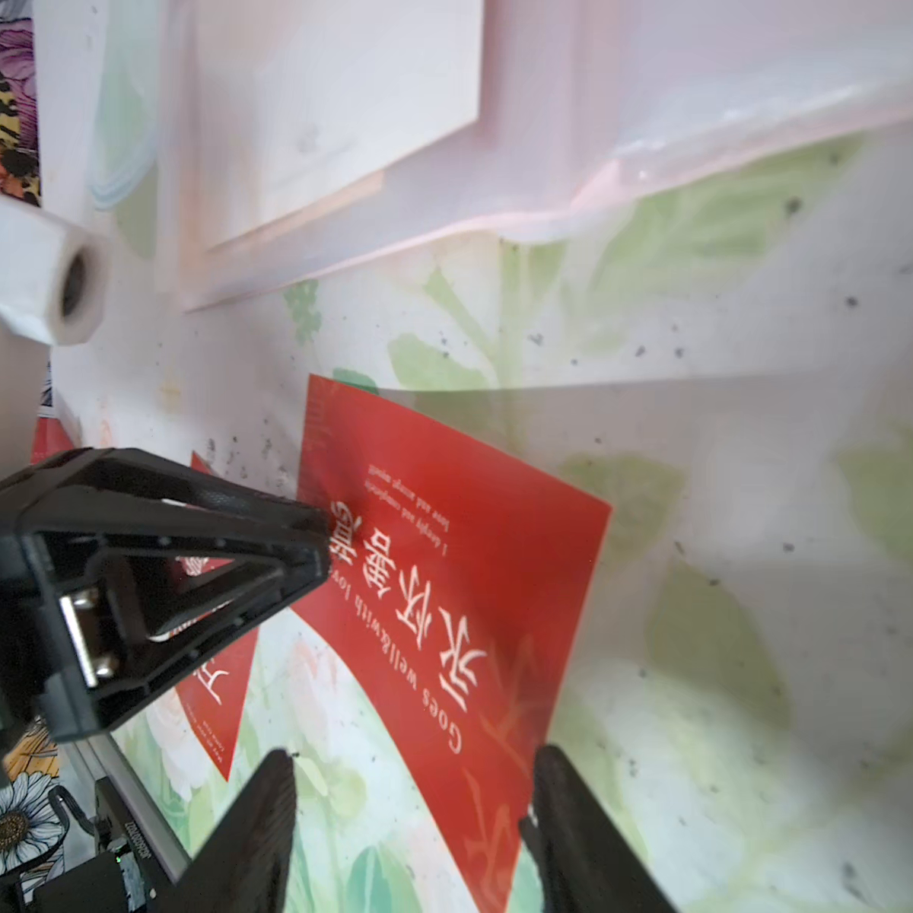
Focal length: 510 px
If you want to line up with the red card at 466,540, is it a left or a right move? right
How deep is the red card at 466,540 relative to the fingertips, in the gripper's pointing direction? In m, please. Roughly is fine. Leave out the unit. 0.06
